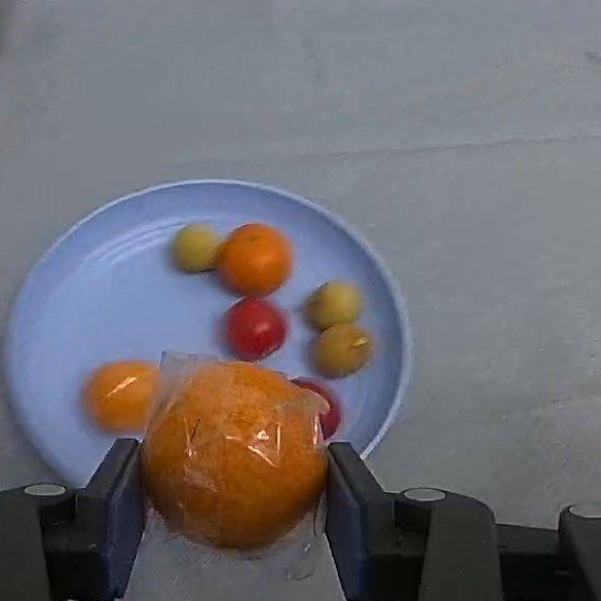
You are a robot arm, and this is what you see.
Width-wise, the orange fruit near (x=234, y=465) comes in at 3.3 cm.
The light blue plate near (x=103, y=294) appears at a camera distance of 40.5 cm.
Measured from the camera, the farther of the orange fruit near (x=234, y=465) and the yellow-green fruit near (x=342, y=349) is the yellow-green fruit.
